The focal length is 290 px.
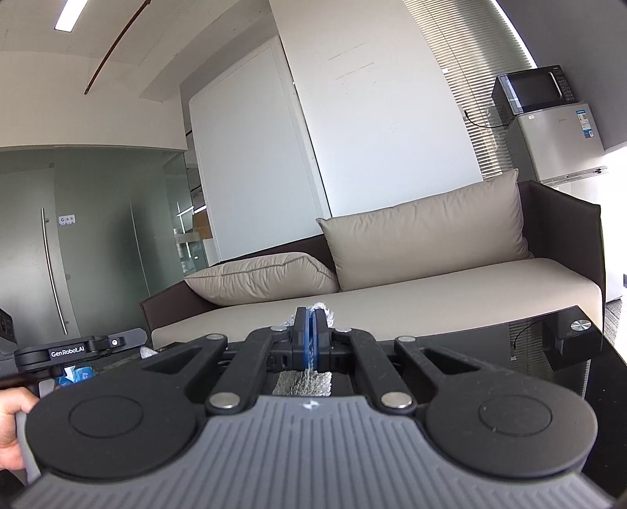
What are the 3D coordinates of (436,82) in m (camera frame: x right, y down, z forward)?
(0.697, -0.921, 1.324)

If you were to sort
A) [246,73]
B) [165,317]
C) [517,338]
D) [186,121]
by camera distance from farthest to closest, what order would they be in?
1. [186,121]
2. [246,73]
3. [165,317]
4. [517,338]

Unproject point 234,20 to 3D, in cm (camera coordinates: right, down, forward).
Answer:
(-84.3, -248.7, 237.6)

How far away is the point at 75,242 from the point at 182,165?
1.999 m

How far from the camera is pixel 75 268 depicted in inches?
88.85

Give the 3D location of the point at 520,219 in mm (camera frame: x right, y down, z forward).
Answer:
(888, -121, 1006)

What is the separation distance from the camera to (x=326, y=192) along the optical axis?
1.796m

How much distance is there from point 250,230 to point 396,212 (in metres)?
1.168

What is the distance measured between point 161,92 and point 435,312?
4301 mm

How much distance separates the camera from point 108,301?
2.525 m

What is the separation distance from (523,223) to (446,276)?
0.450 m

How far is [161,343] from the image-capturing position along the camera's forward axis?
1.377m

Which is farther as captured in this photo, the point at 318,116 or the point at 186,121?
the point at 186,121

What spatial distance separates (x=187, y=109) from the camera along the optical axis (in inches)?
150.25

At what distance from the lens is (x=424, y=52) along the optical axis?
1.311 metres

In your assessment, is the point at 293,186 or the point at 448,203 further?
the point at 293,186

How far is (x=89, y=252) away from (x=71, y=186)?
773mm

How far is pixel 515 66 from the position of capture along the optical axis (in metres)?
1.364

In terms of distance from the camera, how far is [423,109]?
139.6 centimetres

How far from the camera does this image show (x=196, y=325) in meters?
1.367

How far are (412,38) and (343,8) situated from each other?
57.3 centimetres

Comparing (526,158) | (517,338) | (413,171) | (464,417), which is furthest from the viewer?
(413,171)

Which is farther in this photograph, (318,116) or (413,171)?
(318,116)
